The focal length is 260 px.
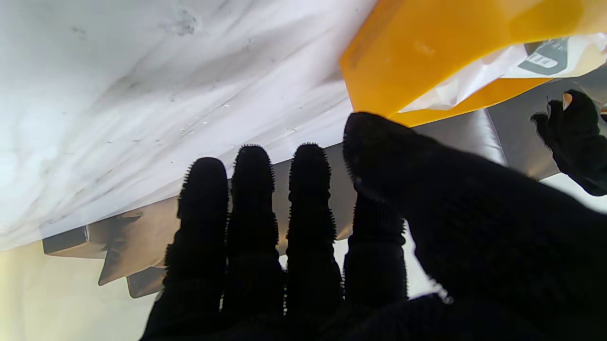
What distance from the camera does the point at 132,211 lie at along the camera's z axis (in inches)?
20.60

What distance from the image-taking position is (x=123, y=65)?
0.128 m

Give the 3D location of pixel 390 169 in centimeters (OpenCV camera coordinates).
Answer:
(2.3, 0.0, 6.7)

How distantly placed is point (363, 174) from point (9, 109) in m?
0.182

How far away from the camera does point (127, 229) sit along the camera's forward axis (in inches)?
20.36

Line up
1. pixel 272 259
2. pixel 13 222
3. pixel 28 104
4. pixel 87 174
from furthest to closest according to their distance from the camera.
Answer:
pixel 13 222
pixel 87 174
pixel 28 104
pixel 272 259

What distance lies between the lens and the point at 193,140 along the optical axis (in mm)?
257

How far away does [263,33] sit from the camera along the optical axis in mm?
138

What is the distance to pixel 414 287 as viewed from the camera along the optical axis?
1.547 ft

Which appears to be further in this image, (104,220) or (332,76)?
(104,220)

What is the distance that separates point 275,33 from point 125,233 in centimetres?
54.4

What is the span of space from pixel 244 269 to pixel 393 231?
5.8cm

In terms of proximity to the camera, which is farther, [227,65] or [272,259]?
[227,65]

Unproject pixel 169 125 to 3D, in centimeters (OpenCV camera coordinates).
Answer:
(-10.8, -3.7, 20.9)

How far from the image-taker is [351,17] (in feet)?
0.483

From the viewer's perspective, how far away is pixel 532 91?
537 millimetres

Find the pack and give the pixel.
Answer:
(473, 76)

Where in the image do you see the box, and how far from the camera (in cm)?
(417,52), 11.3 cm

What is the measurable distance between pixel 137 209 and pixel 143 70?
0.480 m
